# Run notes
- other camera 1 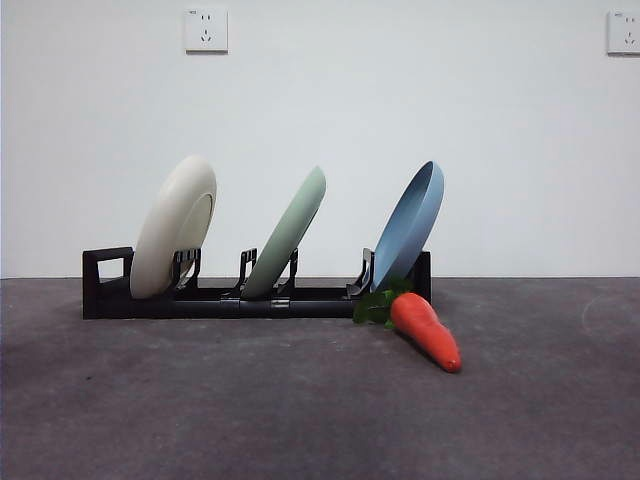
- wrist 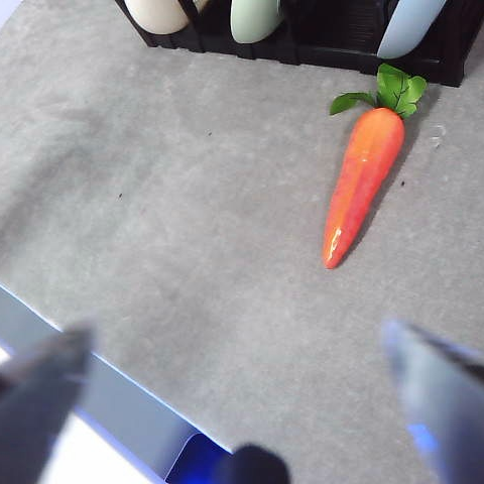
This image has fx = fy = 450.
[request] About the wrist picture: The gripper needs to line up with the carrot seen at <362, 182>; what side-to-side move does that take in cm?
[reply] right: 9.8 cm
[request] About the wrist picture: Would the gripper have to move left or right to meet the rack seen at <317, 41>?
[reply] right
